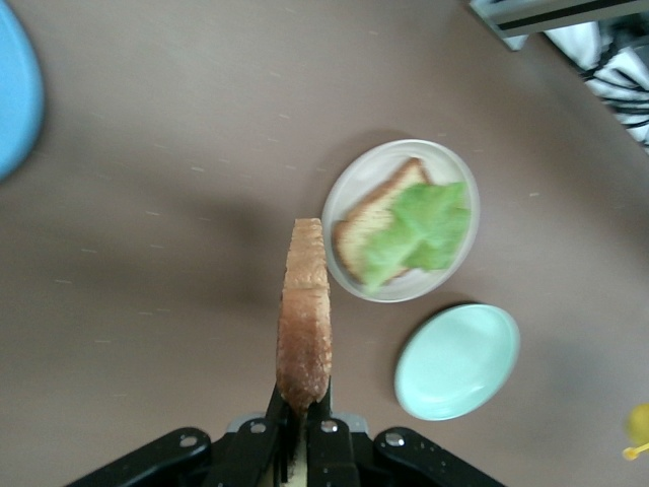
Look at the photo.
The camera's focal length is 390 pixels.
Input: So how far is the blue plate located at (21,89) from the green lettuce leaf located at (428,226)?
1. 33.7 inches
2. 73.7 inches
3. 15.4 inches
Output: 3
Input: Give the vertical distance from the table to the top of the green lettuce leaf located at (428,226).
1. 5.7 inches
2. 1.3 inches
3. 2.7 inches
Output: 3
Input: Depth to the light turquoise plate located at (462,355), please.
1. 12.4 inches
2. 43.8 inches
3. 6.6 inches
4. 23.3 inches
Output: 4
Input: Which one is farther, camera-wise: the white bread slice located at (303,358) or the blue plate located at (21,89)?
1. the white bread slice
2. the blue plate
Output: 2
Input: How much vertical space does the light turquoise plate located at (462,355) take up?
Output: 0.6 inches
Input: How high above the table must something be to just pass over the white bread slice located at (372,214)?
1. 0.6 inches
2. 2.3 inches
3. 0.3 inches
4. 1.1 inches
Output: 4
